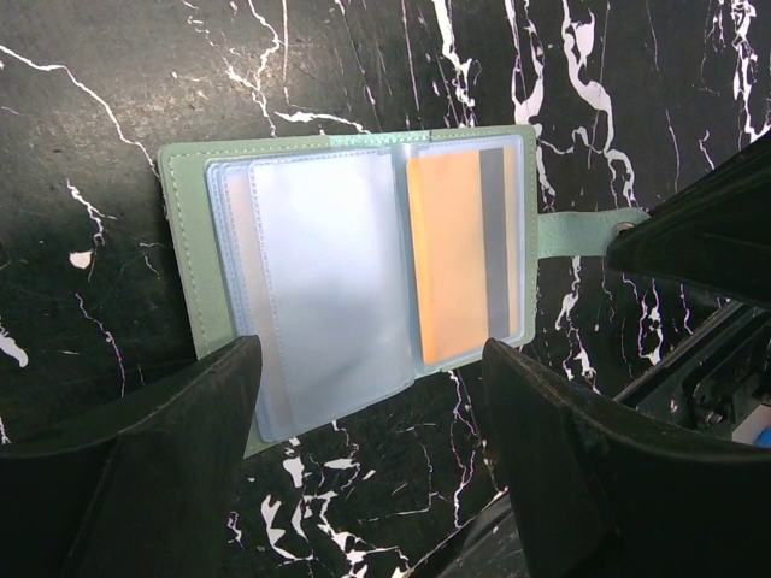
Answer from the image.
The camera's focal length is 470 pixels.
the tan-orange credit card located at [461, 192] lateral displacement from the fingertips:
3.6 cm right
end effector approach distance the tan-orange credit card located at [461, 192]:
7.2 cm
